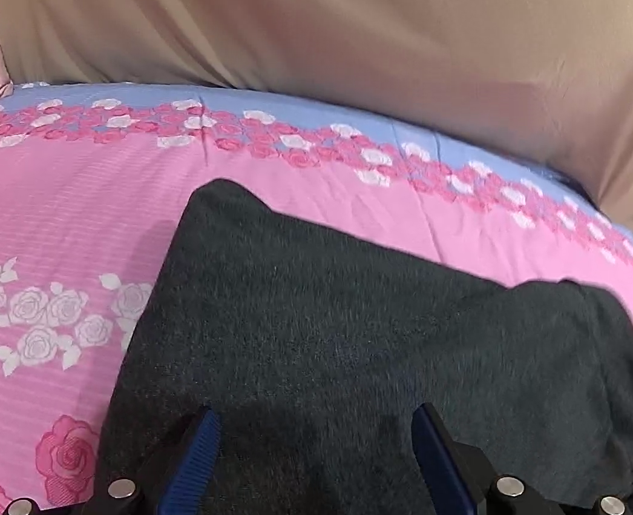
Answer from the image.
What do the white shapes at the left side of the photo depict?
They depict a cluster of roses with leaves.
Give me the range from the camera to point (281, 348). A rough figure will do.
144mm.
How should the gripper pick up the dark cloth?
Pinch a raised fold or edge of the cloth gently and lift it slowly so it doesn't snag the sheet below.
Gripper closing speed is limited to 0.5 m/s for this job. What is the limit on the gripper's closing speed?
0.5 m/s
Is the point at pixel (364, 398) nearer to the camera than the smooth beige fabric at pixel (376, 16), or the other way round?
The point at pixel (364, 398).
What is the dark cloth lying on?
It is lying on a mostly pink sheet, on what looks like a bed.
What is the distance between the camera and the bed at pixel (13, 228)? A rough figure will do.
194mm.
